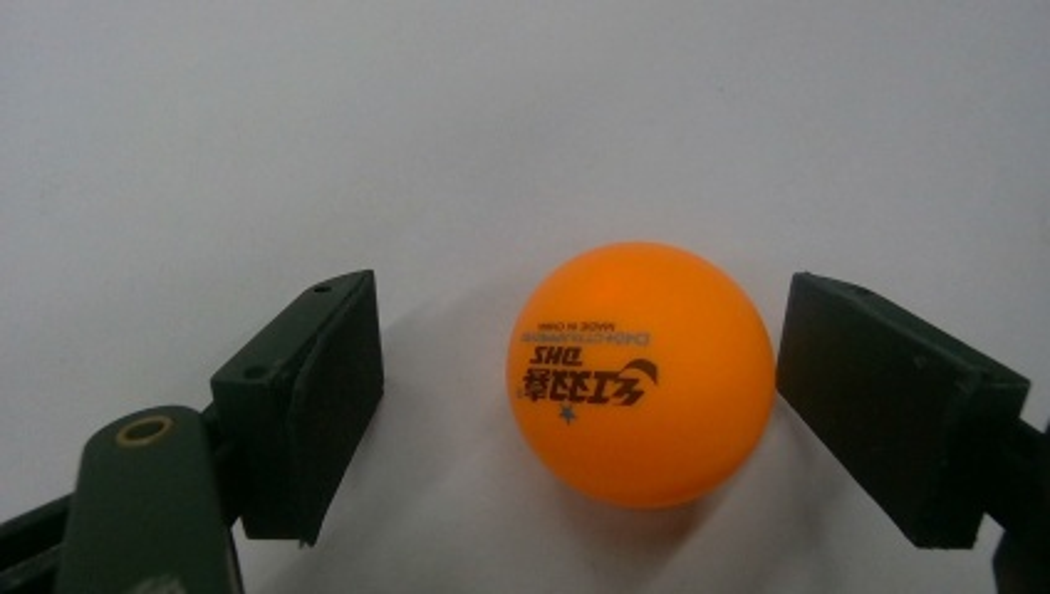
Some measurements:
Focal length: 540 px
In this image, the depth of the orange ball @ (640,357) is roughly 7cm.
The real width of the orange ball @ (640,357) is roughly 4cm.
